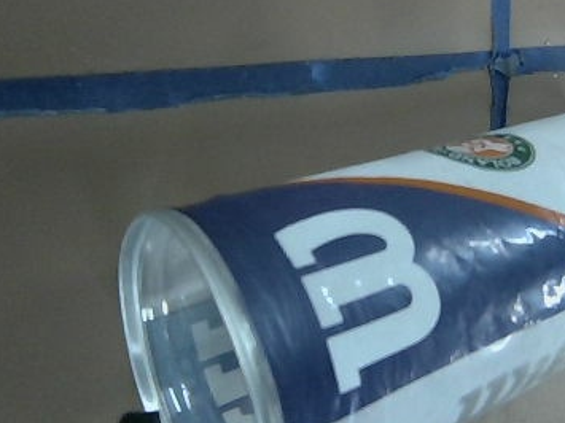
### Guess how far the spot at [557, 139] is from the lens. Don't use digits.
Twenty centimetres.

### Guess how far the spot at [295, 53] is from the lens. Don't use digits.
Twenty-one centimetres.

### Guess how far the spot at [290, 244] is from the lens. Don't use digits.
Fifteen centimetres.

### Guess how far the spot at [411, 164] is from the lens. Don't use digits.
Eighteen centimetres.

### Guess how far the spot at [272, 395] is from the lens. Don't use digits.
Fourteen centimetres.

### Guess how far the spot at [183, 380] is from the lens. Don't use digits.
Nineteen centimetres.

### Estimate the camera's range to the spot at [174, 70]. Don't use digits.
Twenty centimetres.

